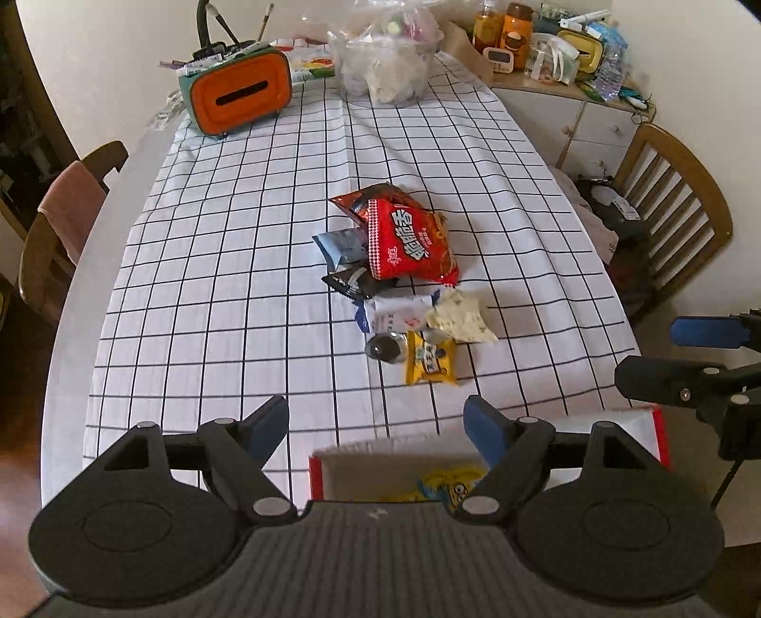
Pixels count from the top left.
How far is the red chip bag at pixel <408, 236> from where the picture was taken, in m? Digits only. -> 0.377
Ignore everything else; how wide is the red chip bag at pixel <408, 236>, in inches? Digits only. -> 3.4
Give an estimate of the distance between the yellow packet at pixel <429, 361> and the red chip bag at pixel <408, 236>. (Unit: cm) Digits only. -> 13.8
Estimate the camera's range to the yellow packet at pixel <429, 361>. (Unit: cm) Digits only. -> 32.8
